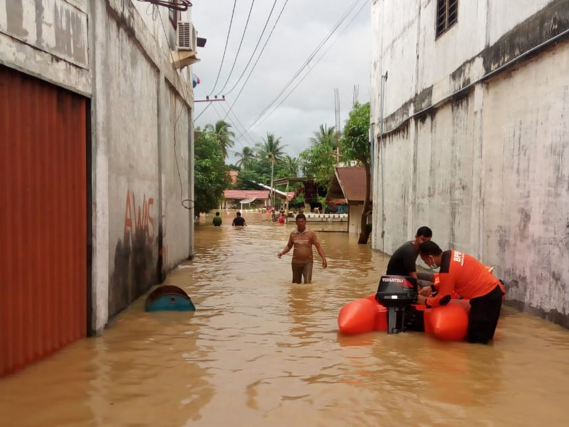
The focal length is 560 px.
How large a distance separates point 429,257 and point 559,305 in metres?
2.26

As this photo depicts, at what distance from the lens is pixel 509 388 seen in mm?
5005

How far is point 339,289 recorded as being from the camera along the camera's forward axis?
11349 mm

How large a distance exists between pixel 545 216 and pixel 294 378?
4693mm

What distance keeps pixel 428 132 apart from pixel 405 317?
7.37 meters

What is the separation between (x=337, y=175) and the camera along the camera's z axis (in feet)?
94.8

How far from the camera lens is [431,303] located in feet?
22.6

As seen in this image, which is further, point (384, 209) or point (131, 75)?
point (384, 209)

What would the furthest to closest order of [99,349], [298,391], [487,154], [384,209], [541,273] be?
1. [384,209]
2. [487,154]
3. [541,273]
4. [99,349]
5. [298,391]

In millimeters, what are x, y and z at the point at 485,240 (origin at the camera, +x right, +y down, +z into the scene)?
(3681, 496, 9882)

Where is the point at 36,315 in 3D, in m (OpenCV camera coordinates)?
(-2.54, 1.06, 6.02)

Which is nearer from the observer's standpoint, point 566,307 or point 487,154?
point 566,307

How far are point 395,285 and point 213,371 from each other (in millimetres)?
2570

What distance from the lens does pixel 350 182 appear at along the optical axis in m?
28.3

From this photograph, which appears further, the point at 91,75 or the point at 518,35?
the point at 518,35

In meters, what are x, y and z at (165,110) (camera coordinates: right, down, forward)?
(-2.55, -2.24, 12.38)

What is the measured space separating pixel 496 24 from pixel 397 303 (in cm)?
567

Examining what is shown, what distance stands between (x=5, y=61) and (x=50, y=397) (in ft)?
9.95

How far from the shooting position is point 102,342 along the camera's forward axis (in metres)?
6.84

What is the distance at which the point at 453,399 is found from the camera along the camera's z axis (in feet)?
15.6

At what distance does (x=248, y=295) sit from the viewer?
10.5 m

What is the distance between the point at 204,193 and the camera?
33.0 meters

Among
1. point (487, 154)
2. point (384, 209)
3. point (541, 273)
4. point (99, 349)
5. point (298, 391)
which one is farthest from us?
point (384, 209)
